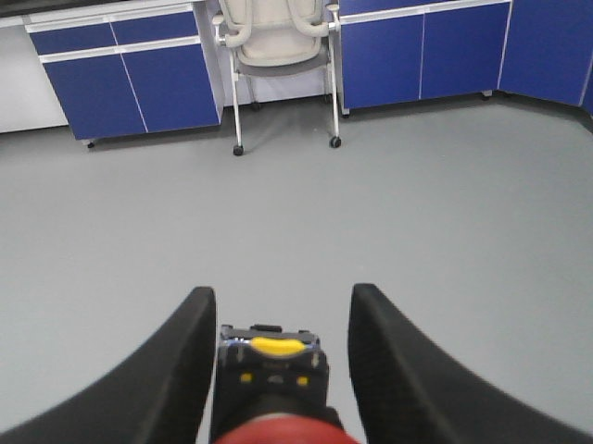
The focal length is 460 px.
Between the spot at (413, 117) and the spot at (229, 247), the one more in the foreground is the spot at (229, 247).
As far as I can tell, the spot at (378, 129) is 2.34m from the camera.
The spot at (299, 305) and the spot at (229, 247) sit about 0.40m from each other.
Of the pair the spot at (494, 366) and the spot at (176, 158), the one farther out is the spot at (176, 158).
The distance between the lens and the spot at (359, 81) is 2.31m.
Measured in 3D, the distance from the spot at (494, 366) to the spot at (359, 81) is 1.52m.
The spot at (299, 305) has a depth from the camera of 1.46m.
